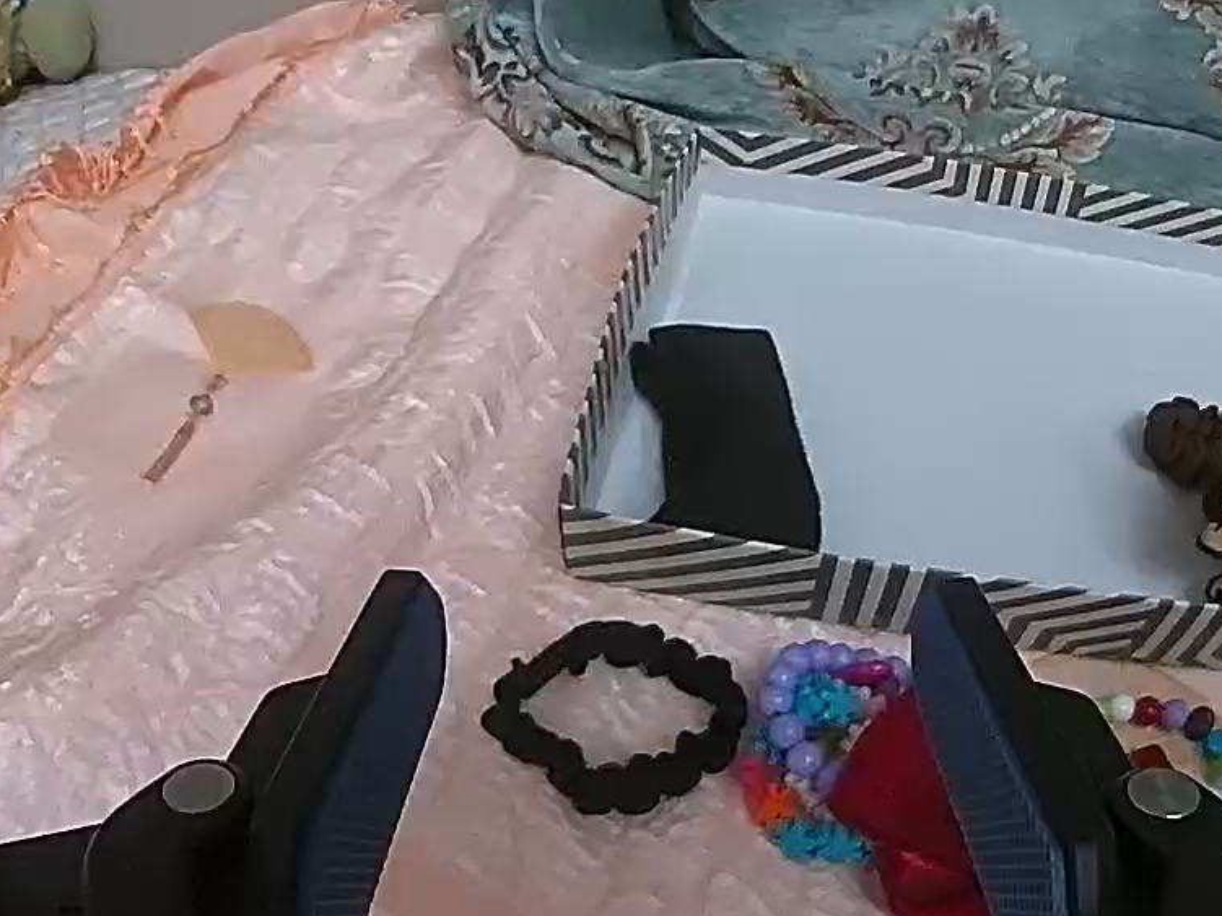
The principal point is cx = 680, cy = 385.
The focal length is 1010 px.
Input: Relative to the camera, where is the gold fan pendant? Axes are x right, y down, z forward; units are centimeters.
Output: (-18.5, -0.3, 39.4)
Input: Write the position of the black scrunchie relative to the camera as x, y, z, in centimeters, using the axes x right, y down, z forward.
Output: (-1.6, 10.1, 27.4)
